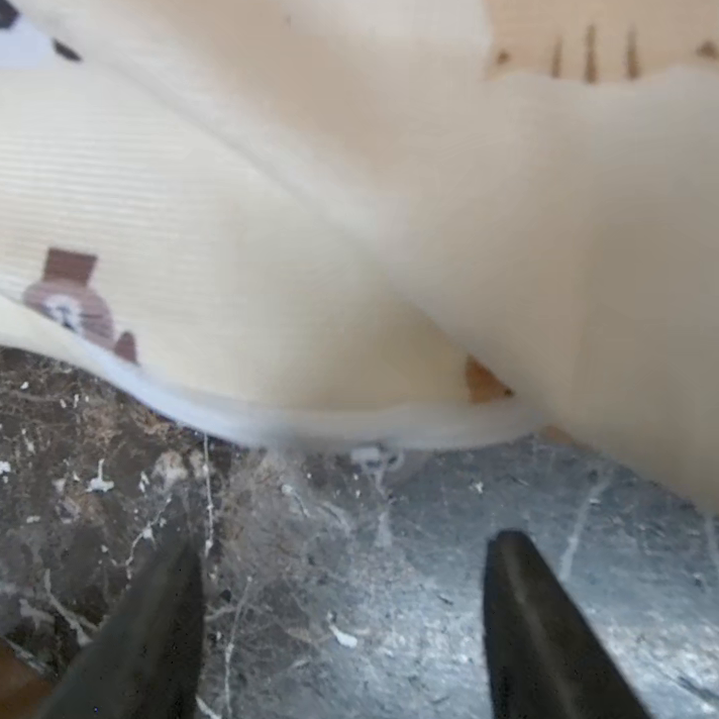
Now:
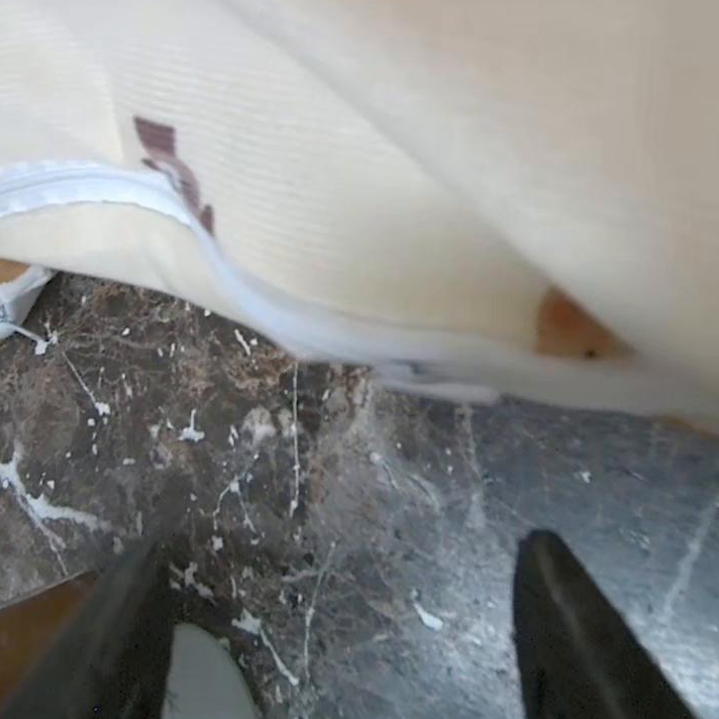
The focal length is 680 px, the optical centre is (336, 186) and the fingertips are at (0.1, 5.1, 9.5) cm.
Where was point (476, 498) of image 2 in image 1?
[382, 518]
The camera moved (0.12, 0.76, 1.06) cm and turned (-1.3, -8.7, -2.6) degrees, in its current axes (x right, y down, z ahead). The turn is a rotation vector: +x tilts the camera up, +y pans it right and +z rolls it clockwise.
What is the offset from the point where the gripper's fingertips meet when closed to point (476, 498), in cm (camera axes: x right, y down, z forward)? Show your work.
In image 1: (382, 518)
Lens distortion: small, but non-square pixels can throw off triangulation
Estimated depth ≈ 18.2 cm
Right of the camera ≈ 3.7 cm
Down from the camera ≈ 7.8 cm
From the fingertips = (right, down, depth) - fingertips = (3.7, 7.8, 18.2) - (0.1, 5.1, 9.5) = (3.6, 2.7, 8.7) cm
Between the fingers? no
